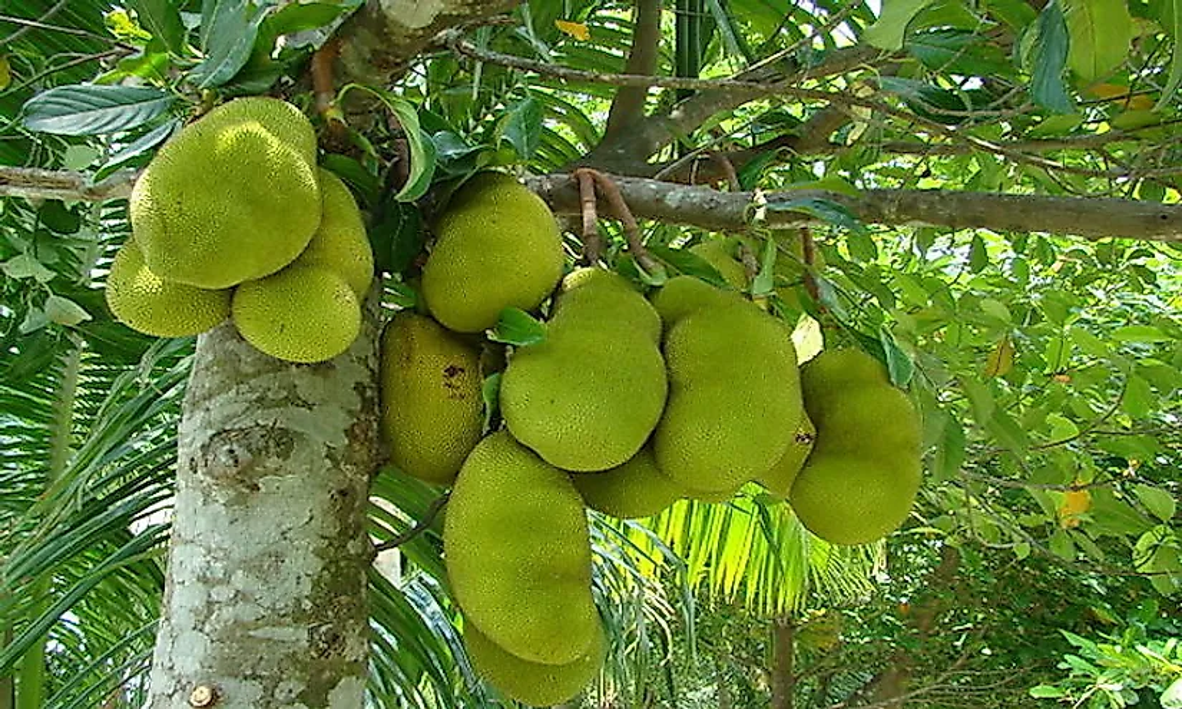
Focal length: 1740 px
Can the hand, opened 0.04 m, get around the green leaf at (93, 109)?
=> no
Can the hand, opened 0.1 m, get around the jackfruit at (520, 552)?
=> no
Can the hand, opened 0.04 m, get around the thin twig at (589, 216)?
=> yes
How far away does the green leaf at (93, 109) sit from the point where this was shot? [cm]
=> 271.9 cm
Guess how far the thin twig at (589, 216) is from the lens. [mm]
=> 3077 mm
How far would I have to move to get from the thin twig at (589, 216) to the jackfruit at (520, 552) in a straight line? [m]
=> 0.644 m
